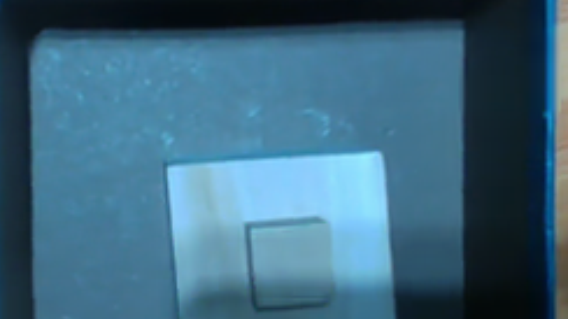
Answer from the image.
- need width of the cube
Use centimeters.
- 2.1 centimeters
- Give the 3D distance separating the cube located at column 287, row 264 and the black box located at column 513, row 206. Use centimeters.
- 7.1 centimeters
